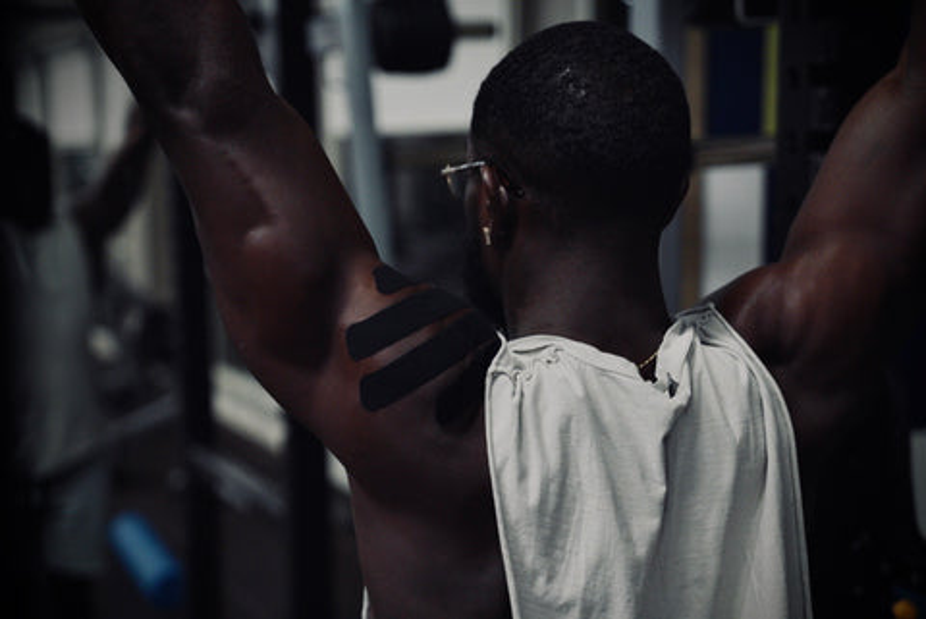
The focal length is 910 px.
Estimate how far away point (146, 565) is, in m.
3.072
